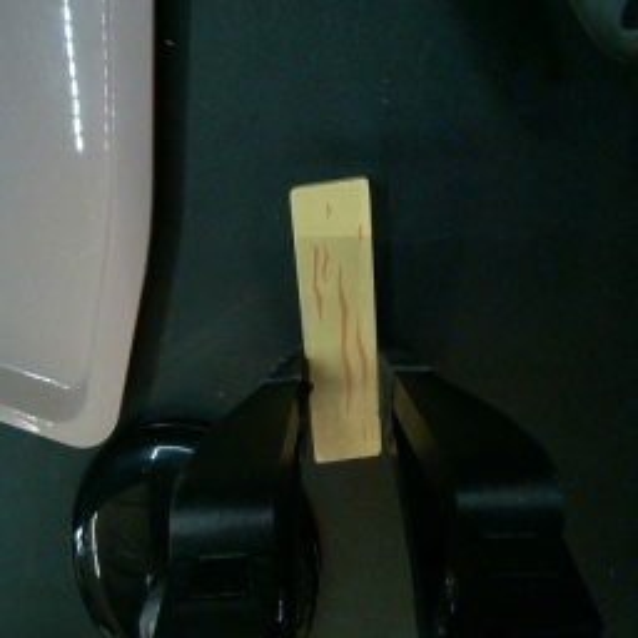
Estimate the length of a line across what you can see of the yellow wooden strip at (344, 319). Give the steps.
Real span ≈ 2.3 cm
Opposite edges: (303, 323), (375, 317)
Apparent span = √((375 − 303)² + (323 − 317)²) = 72 px
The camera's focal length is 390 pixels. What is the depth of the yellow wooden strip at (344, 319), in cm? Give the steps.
Depth = focal length × real span / apparent span = 390 × 2.3 / 72 = 12.5 cm
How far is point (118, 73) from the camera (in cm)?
11.6
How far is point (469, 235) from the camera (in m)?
0.120
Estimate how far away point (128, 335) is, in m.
0.137
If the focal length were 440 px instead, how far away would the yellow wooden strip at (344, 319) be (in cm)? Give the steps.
Depth = focal length × real span / apparent span = 440 × 2.3 / 72 = 14.1 cm
